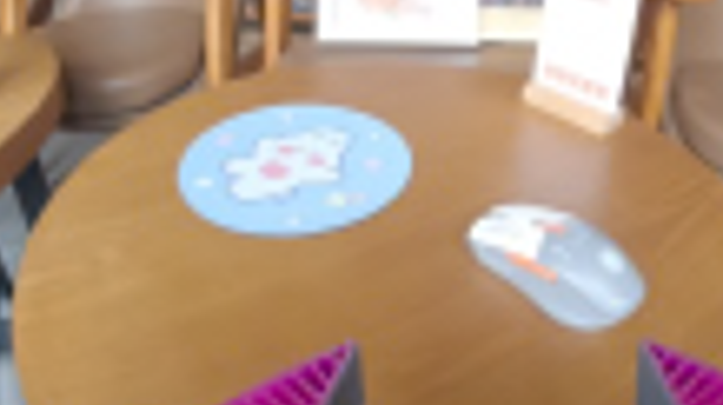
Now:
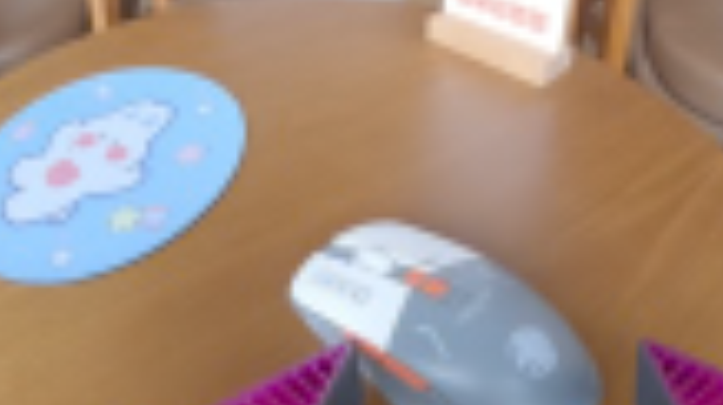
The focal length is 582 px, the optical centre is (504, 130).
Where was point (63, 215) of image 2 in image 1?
[284, 195]
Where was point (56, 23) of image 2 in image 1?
[176, 59]
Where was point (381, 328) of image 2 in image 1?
[531, 248]
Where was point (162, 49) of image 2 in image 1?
[325, 93]
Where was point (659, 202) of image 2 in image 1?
[678, 208]
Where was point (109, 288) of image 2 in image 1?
[336, 238]
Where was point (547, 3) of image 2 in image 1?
[607, 79]
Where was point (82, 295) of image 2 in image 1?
[315, 242]
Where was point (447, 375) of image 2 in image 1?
[567, 270]
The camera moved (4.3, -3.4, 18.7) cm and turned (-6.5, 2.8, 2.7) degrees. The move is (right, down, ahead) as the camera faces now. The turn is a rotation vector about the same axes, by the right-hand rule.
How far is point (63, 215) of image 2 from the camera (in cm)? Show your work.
Same point in image 1: (284, 195)
Lens distortion: too large to triangulate
Depth ≈ 23.9 cm
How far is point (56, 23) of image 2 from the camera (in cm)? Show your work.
Same point in image 1: (176, 59)
Lens distortion: too large to triangulate
Depth ≈ 64.7 cm
